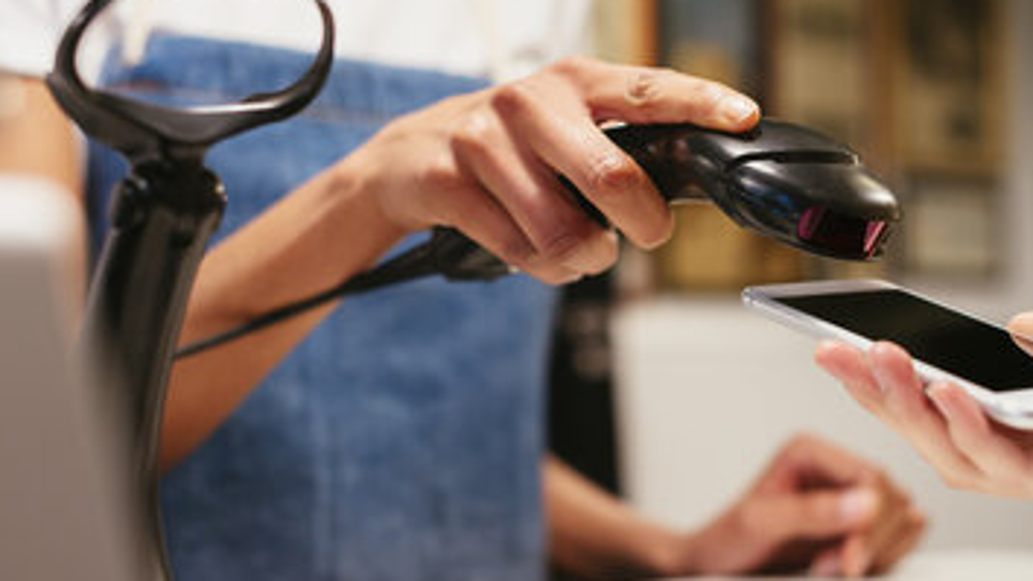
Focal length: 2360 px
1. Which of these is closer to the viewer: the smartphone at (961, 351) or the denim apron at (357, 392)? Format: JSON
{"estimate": "smartphone"}
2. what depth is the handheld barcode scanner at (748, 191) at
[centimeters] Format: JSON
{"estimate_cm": 76.0}
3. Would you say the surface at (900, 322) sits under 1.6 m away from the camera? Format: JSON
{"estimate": true}
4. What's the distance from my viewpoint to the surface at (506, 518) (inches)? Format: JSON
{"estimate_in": 49.9}
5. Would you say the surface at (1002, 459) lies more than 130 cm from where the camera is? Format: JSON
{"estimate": false}
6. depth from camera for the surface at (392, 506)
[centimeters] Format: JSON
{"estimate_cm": 120.8}
